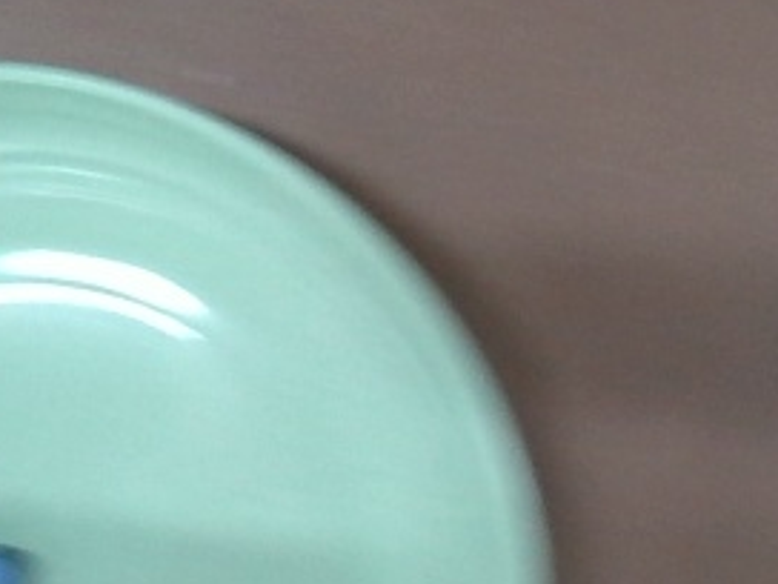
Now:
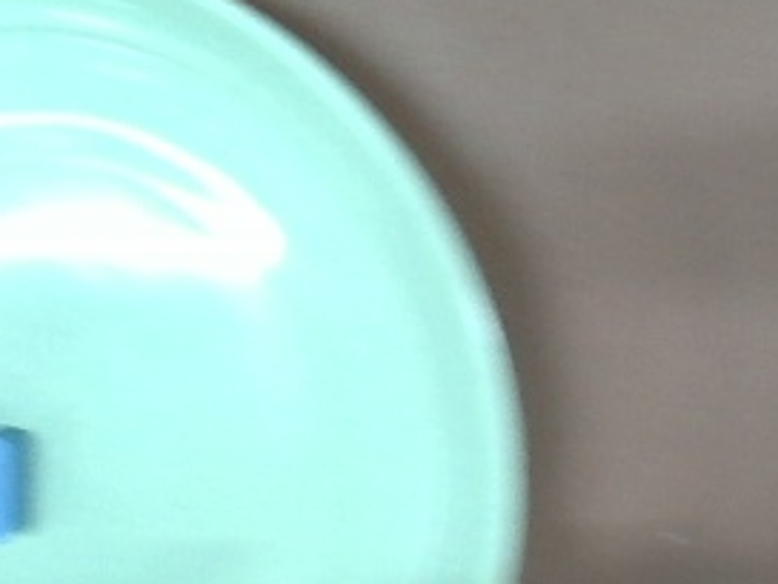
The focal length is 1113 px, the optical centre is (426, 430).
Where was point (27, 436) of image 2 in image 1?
[23, 558]
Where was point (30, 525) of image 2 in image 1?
out of view
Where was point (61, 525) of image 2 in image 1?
out of view
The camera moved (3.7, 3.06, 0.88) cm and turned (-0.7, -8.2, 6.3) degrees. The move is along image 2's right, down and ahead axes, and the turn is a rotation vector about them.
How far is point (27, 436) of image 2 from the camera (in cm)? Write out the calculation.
Same point in image 1: (23, 558)
Lens distortion: small
Corrected for the turn = (23, 558) rotated by (0.7, 8.2, -6.3) degrees = (210, 573)
Disparity in x = 210 - 27 = 183 px
Pixels from centre = 210 - 426 = -216 px
Depth = (focal length * move right - pixels from centre * move ahead) / disparity = (1113 * 3.7 - (-216) * 0.88) / 183 = (4118.1 - (-190.08)) / 183 = 4308.18 / 183 = 23.5 cm
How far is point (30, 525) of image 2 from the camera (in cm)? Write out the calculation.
Same point in image 1: out of view, so can't triangulate
Depth ≈ 23.7 cm
